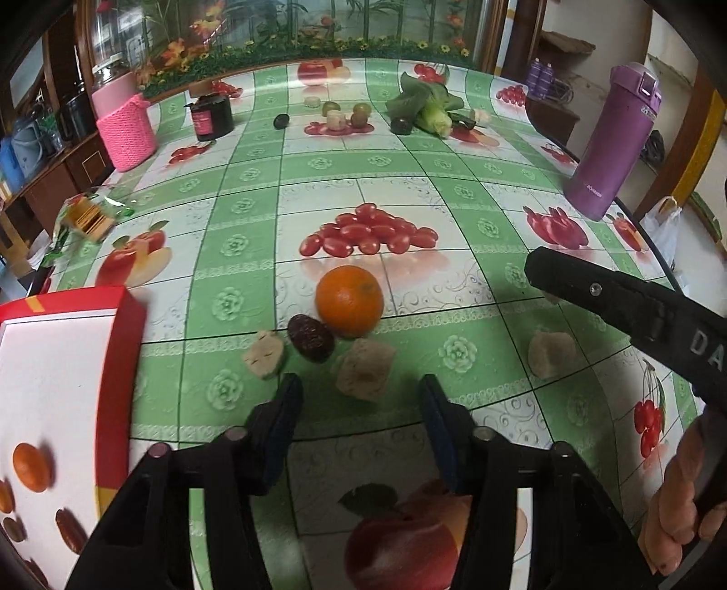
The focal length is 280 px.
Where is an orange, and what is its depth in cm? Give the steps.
Position in the image: (349, 300)
Endpoints: (333, 268), (365, 333)
Apparent size = sqrt((365 - 333)**2 + (333 - 268)**2) = 72 px
Physical size ~ 3.4 cm
Distance = focal length * physical size / apparent size = 280 * 3.4 / 72 = 13.2 cm
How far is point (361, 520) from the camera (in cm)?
9.5
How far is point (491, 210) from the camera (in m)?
0.217
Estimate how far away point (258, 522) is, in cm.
9.0
